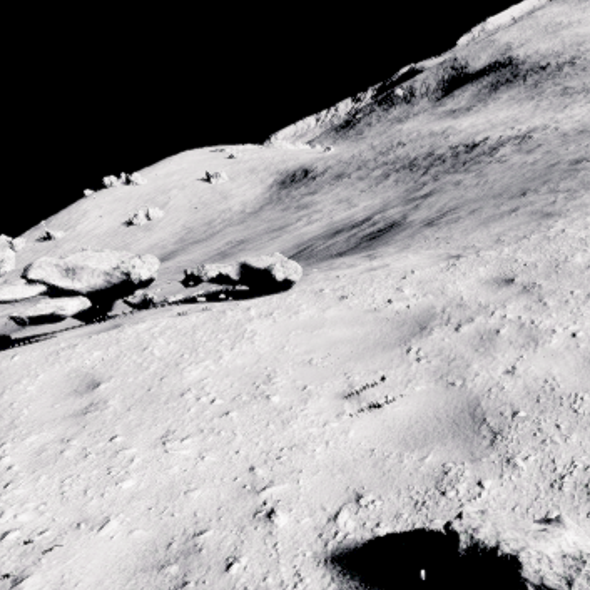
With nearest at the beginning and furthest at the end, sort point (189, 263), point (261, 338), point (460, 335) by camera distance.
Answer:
point (460, 335), point (261, 338), point (189, 263)

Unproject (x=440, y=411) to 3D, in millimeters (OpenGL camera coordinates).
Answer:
(1071, -861, -3735)

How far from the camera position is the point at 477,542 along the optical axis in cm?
213

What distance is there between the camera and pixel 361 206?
48.1 meters

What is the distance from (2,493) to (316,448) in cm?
206

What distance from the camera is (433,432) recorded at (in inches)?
139

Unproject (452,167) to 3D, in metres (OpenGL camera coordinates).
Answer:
(13.88, 10.76, -47.42)

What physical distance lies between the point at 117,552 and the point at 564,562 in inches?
93.9

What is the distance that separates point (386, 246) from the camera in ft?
36.2

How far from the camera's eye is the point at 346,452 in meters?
3.52

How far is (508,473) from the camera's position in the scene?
9.38ft

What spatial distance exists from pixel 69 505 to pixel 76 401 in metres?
1.32

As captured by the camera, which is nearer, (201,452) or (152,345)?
(201,452)

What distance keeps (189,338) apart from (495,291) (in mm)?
3218

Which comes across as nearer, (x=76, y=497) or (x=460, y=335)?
(x=76, y=497)

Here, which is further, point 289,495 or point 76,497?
point 76,497

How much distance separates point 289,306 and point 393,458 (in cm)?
282

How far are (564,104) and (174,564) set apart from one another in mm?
77375

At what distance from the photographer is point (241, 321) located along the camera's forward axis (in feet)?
18.8

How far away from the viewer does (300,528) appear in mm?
2941

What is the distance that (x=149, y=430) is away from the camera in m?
4.10

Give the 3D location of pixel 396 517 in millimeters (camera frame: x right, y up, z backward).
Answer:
(581, -1272, -2850)

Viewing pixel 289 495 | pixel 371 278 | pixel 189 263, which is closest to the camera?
pixel 289 495
